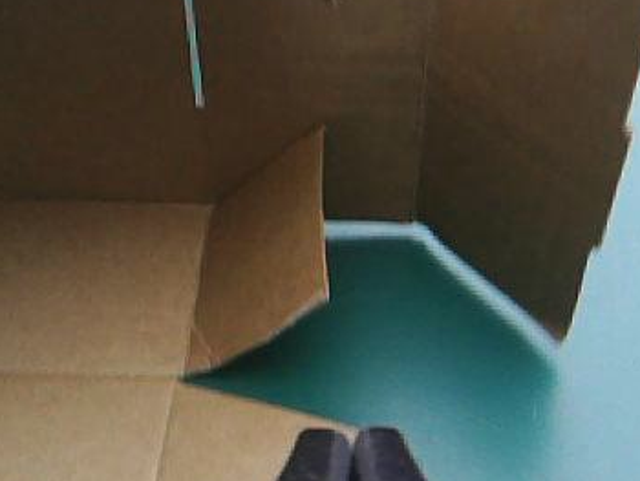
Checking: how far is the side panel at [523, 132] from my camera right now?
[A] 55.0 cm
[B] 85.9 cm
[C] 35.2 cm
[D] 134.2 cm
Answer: C
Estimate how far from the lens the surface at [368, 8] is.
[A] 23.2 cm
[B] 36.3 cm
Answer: B
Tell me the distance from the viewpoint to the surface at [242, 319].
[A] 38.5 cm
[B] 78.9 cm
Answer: A
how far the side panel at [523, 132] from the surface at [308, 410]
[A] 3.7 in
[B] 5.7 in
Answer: B
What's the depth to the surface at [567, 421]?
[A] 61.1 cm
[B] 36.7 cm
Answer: B
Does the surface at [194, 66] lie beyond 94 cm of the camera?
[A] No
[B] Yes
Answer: A
